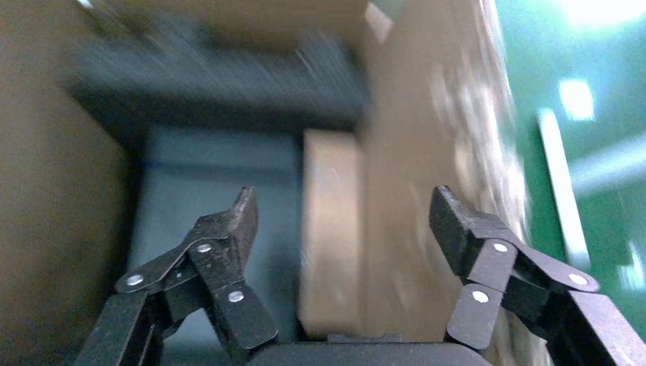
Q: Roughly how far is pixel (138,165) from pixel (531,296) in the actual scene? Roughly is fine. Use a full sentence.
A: distance from pixel (138,165) to pixel (531,296) is roughly 40 centimetres
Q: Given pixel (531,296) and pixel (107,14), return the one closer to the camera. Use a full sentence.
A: From the camera's viewpoint, the closer of pixel (531,296) and pixel (107,14) is pixel (531,296).
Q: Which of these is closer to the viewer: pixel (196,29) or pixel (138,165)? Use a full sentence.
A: When pixel (196,29) and pixel (138,165) are compared by distance to the camera, the closer is pixel (196,29).
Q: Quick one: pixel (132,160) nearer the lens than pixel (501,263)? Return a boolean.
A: false
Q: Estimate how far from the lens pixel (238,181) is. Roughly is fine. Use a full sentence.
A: The distance between the lens and pixel (238,181) is 38 centimetres.
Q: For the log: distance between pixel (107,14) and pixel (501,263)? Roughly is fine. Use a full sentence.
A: distance from pixel (107,14) to pixel (501,263) is roughly 37 centimetres
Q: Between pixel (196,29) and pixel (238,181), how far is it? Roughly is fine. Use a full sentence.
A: The distance from pixel (238,181) to pixel (196,29) is 16 centimetres.
